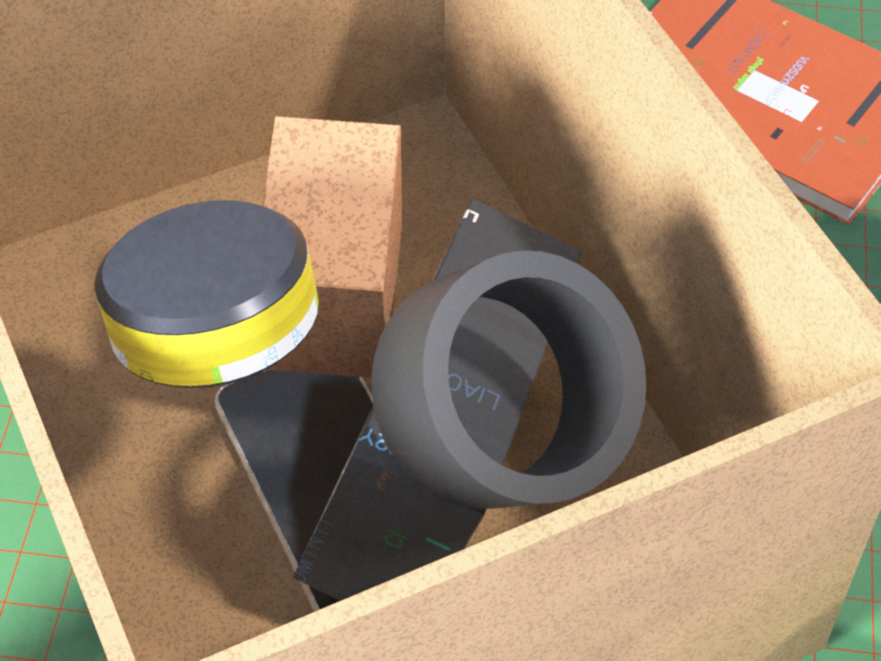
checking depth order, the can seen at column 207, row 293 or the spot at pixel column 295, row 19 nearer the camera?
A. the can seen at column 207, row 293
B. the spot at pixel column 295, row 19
A

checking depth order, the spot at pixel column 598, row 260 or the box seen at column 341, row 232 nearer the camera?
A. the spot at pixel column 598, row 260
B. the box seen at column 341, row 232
B

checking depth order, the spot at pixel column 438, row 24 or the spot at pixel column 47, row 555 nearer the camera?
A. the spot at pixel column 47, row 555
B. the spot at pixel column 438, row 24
A

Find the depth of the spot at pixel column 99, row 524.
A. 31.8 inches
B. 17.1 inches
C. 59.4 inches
A

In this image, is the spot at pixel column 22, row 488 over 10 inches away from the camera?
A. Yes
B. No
A

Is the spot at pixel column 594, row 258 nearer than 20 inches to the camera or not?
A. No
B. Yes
A

